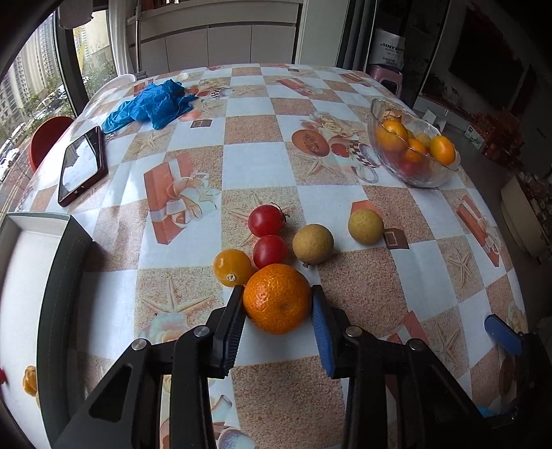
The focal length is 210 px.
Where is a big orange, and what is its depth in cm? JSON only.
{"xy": [276, 297], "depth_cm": 9.9}
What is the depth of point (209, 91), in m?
0.285
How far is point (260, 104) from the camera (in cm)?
26.1
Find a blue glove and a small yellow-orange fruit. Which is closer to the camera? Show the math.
Blue glove: at (151, 107), depth ≈ 20.6 cm
Small yellow-orange fruit: at (232, 267), depth ≈ 11.8 cm
Comparison: 11.8 < 20.6
Closer to the camera: small yellow-orange fruit
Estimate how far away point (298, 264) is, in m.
0.143
